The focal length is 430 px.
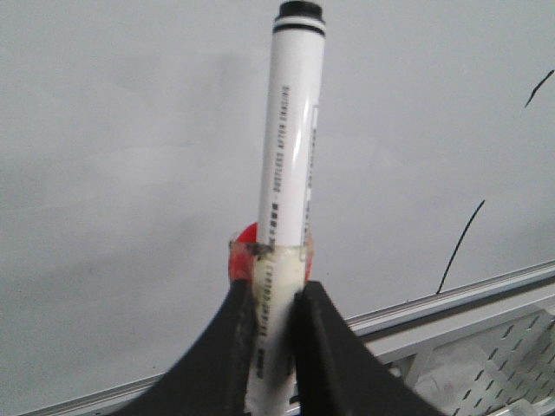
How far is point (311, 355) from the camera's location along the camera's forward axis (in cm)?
8.6

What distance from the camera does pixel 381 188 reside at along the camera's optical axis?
0.820 feet

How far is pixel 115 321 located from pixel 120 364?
0.128 ft

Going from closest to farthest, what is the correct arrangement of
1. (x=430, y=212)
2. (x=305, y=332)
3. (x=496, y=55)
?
(x=305, y=332), (x=496, y=55), (x=430, y=212)

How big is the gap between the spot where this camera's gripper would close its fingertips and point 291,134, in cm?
4.9

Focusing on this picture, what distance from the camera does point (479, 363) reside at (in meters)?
0.50

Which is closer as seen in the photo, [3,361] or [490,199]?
[3,361]

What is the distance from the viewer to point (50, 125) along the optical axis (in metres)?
0.16

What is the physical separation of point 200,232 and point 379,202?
0.356 feet

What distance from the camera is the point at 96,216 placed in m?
0.19

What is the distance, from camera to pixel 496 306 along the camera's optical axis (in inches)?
16.27

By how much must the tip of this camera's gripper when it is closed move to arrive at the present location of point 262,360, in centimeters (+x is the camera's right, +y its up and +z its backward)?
(-0.4, -1.5, -0.6)

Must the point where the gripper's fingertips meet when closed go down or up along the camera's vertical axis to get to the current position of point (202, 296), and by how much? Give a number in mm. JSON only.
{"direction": "down", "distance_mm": 27}

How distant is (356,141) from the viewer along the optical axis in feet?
0.73

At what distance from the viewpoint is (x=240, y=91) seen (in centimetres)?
18.2

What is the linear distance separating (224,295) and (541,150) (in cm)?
23.0

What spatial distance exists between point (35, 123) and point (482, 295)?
1.176 feet

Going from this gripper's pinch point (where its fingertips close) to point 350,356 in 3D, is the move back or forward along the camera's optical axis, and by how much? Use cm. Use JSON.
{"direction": "back", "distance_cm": 3.8}

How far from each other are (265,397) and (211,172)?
4.15 inches

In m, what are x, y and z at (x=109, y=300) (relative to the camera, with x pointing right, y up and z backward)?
(-0.086, -0.056, -0.219)

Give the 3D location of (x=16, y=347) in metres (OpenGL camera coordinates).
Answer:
(-0.130, -0.078, -0.214)

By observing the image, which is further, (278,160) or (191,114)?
(191,114)

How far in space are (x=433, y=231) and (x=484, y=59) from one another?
119mm

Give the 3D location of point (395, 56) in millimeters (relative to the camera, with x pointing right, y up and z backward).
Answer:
(55, 63, -203)

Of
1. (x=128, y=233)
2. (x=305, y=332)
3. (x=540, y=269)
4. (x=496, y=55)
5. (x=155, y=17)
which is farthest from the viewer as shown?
(x=540, y=269)

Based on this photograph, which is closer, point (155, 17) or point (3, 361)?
point (155, 17)

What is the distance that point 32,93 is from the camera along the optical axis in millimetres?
153
